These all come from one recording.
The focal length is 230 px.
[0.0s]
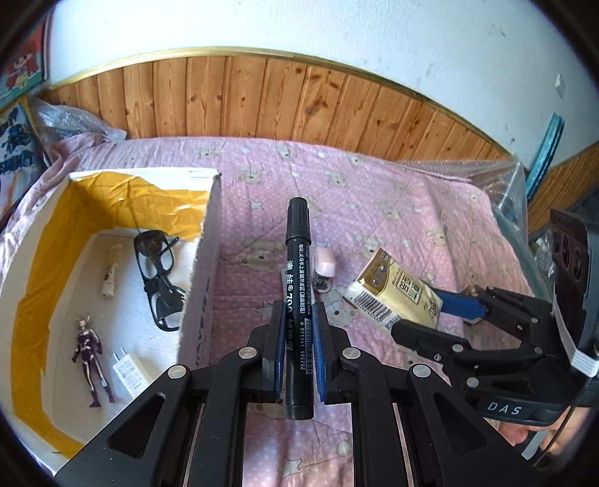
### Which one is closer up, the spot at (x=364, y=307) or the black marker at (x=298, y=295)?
The black marker at (x=298, y=295).

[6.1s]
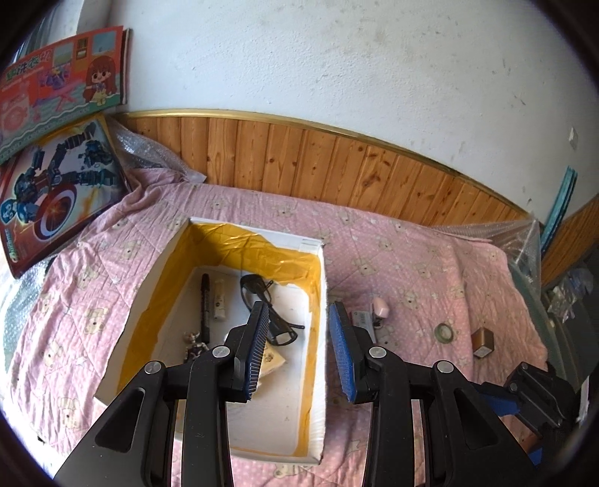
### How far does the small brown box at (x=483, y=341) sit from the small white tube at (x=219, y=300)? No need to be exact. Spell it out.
Five hundred thirty-seven millimetres.

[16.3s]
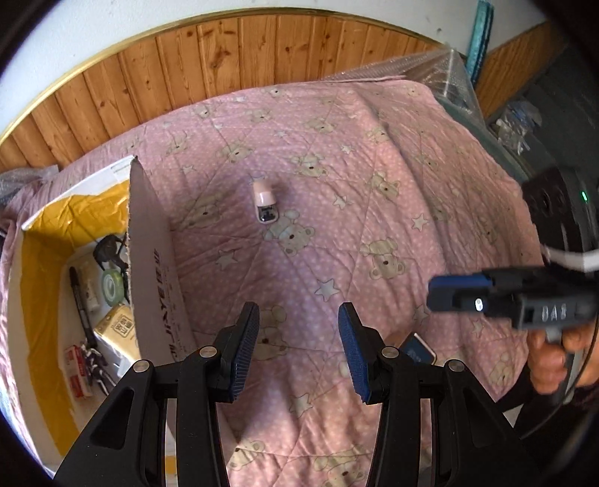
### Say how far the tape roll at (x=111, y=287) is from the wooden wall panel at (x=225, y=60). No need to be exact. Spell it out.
Five hundred twenty-three millimetres.

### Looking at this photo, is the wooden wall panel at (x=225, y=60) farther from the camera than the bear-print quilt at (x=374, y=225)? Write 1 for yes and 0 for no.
1

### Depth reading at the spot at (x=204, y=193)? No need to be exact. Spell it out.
Three hundred sixteen millimetres.

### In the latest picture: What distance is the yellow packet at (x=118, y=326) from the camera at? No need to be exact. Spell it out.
One hundred eighty-four millimetres.

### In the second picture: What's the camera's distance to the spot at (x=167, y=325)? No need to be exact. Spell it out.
Three hundred four millimetres.

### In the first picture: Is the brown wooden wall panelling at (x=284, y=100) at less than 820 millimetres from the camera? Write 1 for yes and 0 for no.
1

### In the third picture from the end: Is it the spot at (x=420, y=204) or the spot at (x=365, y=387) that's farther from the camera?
The spot at (x=420, y=204).

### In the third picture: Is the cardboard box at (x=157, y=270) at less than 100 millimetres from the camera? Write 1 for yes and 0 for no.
0

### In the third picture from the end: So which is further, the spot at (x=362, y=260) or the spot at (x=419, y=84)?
The spot at (x=419, y=84).

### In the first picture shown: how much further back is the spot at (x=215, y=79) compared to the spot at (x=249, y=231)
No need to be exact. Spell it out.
Sixty-one millimetres.

